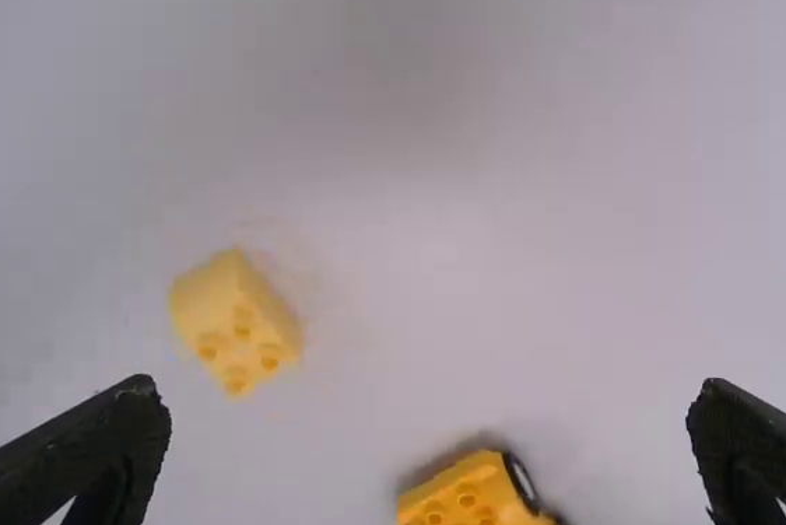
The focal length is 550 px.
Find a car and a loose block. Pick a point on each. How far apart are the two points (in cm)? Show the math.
Car: pixel (474, 506), depth ~ 22.6 cm
Loose block: pixel (237, 321), depth ~ 19.9 cm
Difference in the image plane ~ 12.2 cm
Depth difference = 22.6 - 19.9 = 2.7 cm
Total distance = sqrt(difference in the image plane**2 + depth difference**2) = sqrt(12.2**2 + 2.7**2) = 12.5 cm
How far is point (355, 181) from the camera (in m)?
0.205
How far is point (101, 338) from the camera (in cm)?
21.8
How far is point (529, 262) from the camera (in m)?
0.220
